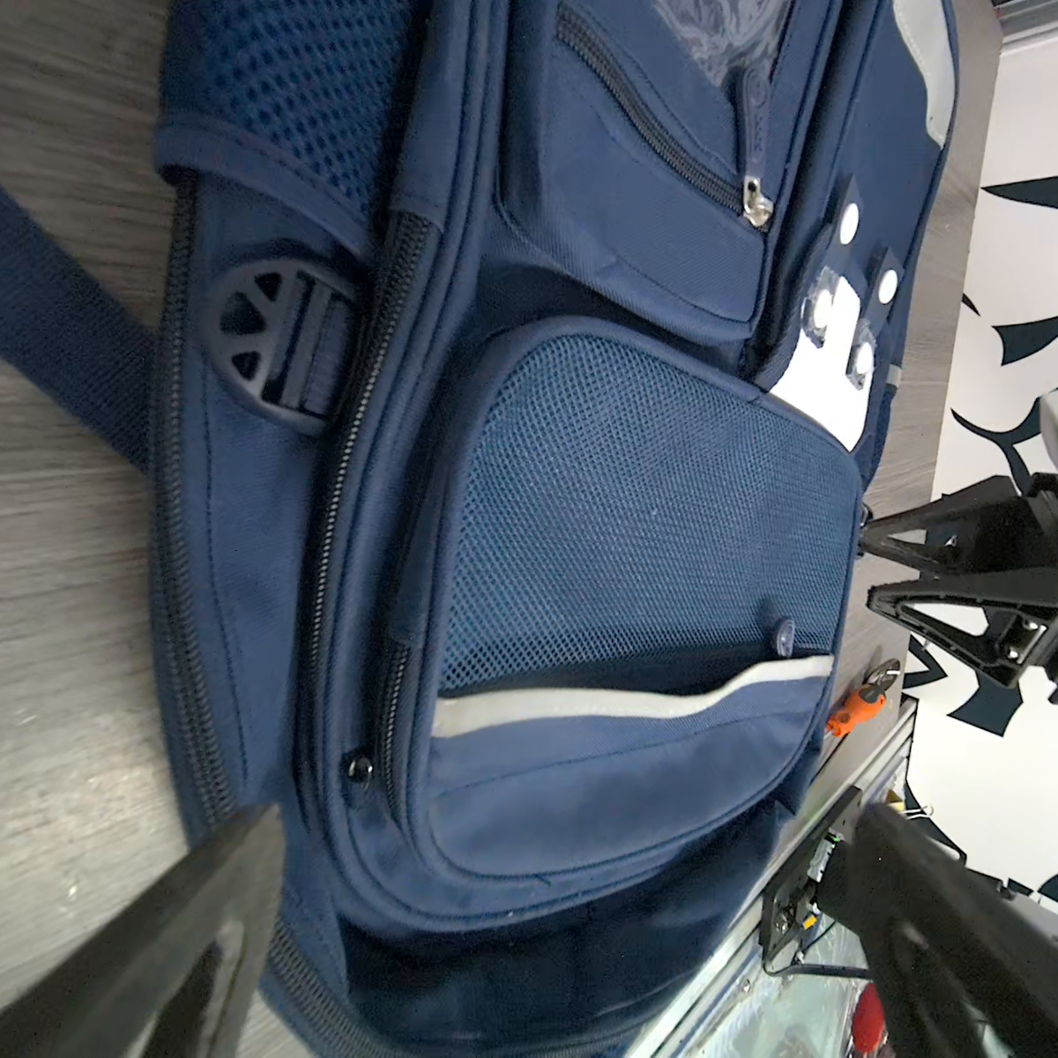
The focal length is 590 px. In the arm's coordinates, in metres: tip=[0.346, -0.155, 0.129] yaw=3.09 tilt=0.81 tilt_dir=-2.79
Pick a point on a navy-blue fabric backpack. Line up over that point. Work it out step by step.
Navy-blue fabric backpack: pixel (533, 226)
Spot straight below the gripper: (346, 695)
Error right in the picture ≈ 0.046 m
Error up in the picture ≈ 0.103 m
Picture right, in the arm's axes = (cos(yaw), sin(yaw)) = (cos(3.09), sin(3.09)) = (-0.999, 0.052)
Picture up, in the arm's axes = (-sin(yaw), cos(yaw)) = (-0.052, -0.999)
Move = error right × picture right + error up × picture up = 0.046 × (-0.999, 0.052) + 0.103 × (-0.052, -0.999) = (-0.051, -0.101) m
Goal = tip + move = (0.346, -0.155) + (-0.051, -0.101) = (0.295, -0.256) m
Distance to move = √((-0.051)² + (-0.101)²) = 0.113 m
Lined up before moving (within 0.02 m)? 0.113 ≥ 0.02, so no
